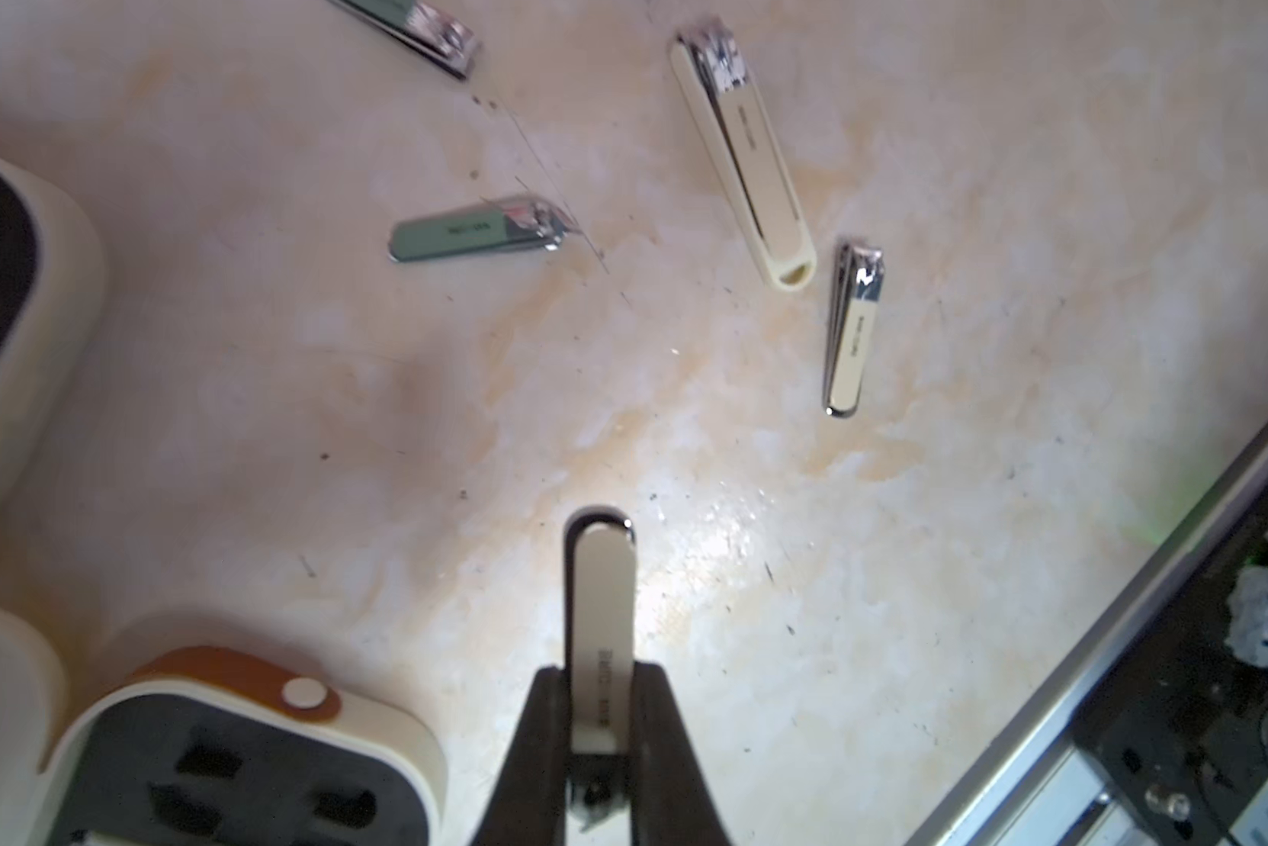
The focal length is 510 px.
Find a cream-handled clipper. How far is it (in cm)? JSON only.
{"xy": [712, 72], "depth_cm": 17.1}
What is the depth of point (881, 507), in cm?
18.6
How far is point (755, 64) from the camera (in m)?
0.18
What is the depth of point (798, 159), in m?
0.18
